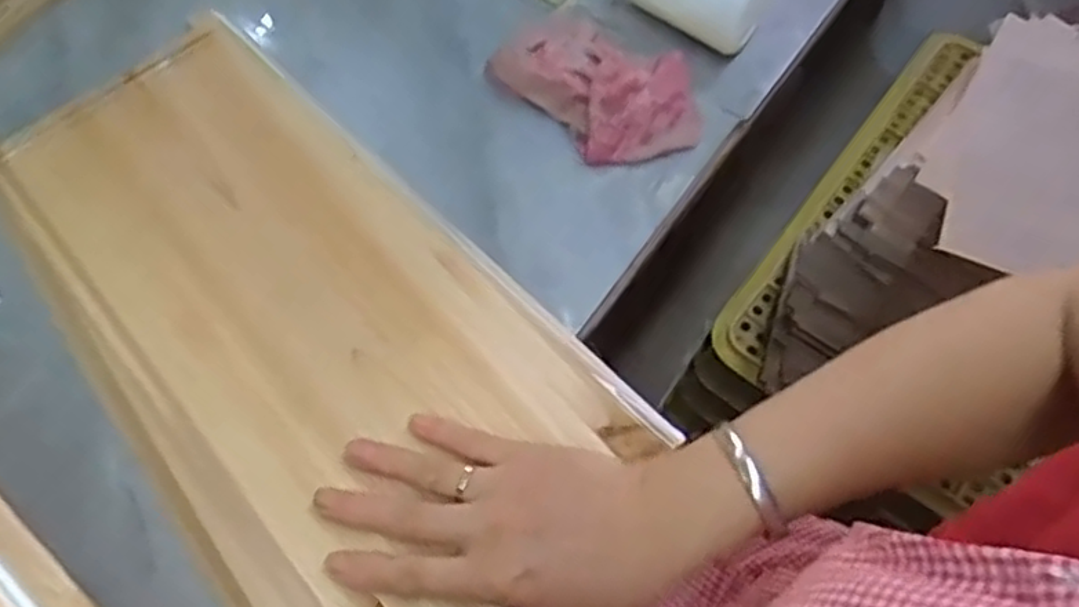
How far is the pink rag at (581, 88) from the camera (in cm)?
57.2
